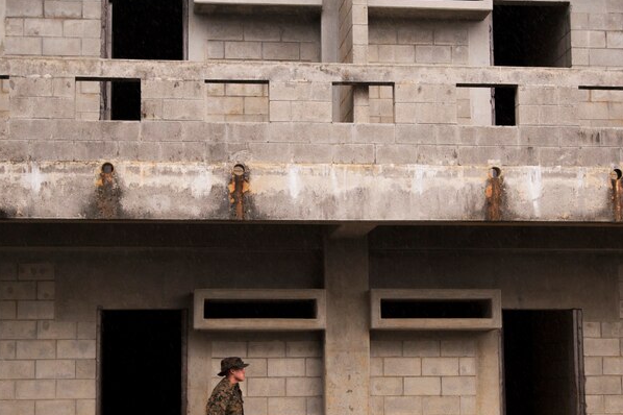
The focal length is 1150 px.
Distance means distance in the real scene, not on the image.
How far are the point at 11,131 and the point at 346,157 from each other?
3027mm

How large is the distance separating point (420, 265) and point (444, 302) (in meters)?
1.16

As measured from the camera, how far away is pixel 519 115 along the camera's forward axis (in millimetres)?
10861

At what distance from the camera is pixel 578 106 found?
1097cm

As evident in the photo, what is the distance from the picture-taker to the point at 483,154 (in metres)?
10.9

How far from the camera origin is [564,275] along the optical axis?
40.7 feet

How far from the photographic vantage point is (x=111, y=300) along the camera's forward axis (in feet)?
38.5

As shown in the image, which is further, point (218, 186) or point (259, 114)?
point (259, 114)

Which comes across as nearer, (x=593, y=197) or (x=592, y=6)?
(x=593, y=197)

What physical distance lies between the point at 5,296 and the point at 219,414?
2684 millimetres

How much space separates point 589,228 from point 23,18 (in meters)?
6.41

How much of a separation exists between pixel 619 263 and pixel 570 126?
7.55 ft

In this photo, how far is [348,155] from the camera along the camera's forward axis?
10.6 m

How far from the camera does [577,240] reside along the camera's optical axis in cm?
1234

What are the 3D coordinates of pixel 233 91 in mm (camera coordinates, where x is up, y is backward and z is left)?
(1238, -12185, 827)

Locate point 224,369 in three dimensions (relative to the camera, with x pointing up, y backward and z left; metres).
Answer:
(-1.52, -10.76, 0.82)

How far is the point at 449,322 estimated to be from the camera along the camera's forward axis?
466 inches

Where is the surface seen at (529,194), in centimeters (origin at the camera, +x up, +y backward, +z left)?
(12, -1037, -196)

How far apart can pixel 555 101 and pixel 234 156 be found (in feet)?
10.1

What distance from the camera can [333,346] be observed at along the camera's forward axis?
1170 cm
